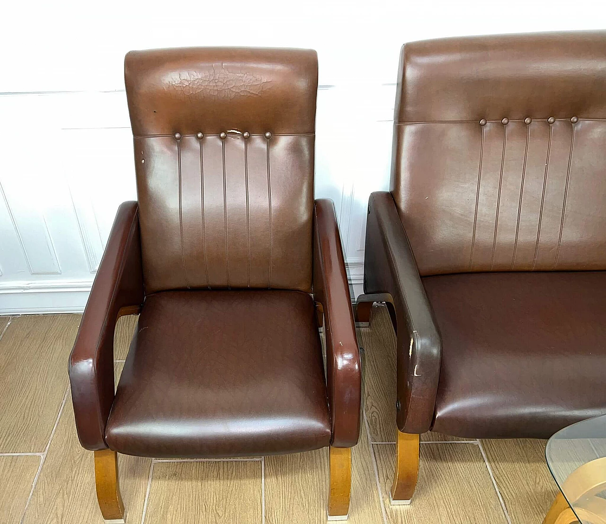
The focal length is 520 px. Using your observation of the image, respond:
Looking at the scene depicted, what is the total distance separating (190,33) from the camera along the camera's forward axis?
142 cm

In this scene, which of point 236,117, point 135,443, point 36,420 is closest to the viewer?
point 135,443

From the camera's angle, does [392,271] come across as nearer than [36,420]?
Yes

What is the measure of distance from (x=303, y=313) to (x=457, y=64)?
28.7 inches

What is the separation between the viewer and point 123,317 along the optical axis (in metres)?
1.92

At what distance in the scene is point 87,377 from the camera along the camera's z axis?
40.2 inches

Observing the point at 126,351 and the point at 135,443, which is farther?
the point at 126,351

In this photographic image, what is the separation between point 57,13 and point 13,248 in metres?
0.79

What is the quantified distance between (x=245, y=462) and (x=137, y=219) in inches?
28.6

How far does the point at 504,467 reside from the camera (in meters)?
1.41

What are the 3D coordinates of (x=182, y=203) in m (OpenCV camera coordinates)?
(-0.31, -0.15, 1.34)

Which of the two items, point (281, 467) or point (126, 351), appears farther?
point (126, 351)

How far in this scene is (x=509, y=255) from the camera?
1.44 metres

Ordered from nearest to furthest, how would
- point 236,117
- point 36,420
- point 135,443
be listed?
1. point 135,443
2. point 236,117
3. point 36,420

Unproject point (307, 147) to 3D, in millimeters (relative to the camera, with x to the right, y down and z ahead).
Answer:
(13, -293, 1315)

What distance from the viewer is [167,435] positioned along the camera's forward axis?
3.49ft

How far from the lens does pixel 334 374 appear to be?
41.3 inches

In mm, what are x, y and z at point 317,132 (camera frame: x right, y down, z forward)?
(45, -390, 1550)

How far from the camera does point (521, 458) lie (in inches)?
56.5

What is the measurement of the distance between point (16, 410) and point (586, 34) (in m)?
1.89

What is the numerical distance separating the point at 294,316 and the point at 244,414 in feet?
1.06

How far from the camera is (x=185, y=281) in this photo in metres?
1.41

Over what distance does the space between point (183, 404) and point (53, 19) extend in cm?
109
